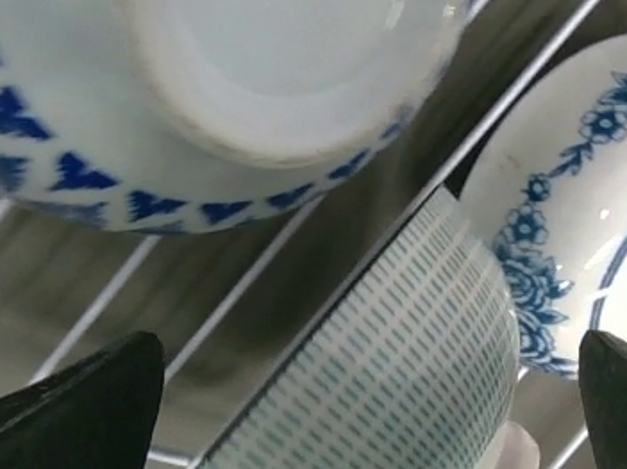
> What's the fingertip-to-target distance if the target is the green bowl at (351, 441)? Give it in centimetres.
2.1 cm
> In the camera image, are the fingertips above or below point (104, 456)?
above
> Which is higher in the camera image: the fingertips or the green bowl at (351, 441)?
the fingertips
